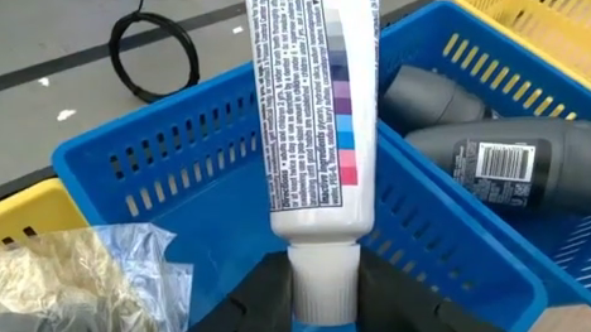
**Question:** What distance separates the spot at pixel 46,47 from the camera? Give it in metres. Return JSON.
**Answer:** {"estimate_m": 1.427}

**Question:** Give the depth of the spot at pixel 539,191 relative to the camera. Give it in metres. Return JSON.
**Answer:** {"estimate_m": 0.179}

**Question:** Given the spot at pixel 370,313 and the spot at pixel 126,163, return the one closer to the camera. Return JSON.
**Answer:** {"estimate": "spot at pixel 370,313"}

